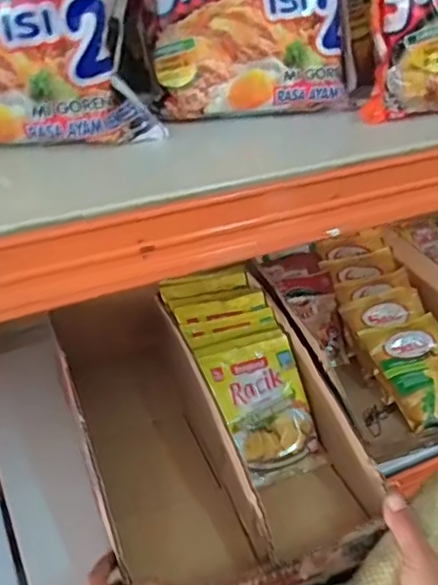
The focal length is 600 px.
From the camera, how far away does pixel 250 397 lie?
0.598 meters

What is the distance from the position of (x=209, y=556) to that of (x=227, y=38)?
39.8 cm

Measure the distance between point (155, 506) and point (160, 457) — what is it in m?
0.063

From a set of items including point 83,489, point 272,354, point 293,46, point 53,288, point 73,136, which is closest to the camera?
point 53,288

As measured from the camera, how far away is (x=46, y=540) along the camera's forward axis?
1.691ft

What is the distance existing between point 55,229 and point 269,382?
37.5 centimetres

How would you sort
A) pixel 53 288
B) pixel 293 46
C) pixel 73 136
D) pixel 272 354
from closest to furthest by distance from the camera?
pixel 53 288, pixel 73 136, pixel 293 46, pixel 272 354

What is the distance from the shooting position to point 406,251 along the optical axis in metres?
0.761

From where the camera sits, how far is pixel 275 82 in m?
0.379

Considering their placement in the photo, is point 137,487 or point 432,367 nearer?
point 137,487

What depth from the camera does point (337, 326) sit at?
0.732 m

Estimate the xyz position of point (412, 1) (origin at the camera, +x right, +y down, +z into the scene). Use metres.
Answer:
(0.116, -0.173, 0.376)

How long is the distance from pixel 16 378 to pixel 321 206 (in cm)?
46.9

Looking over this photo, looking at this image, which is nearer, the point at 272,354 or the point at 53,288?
the point at 53,288

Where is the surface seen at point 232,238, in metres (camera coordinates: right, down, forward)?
(0.007, -0.028, 0.326)

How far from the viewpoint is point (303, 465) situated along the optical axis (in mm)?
582

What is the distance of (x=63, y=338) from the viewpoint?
607 millimetres

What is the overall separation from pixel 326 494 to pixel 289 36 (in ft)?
1.320

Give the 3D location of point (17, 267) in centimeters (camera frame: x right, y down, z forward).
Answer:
(-9.1, -1.1, 27.3)

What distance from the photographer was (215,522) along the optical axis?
20.96 inches

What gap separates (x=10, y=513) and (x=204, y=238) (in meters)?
0.372

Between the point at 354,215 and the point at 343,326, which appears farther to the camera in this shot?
the point at 343,326

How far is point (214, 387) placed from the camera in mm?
593
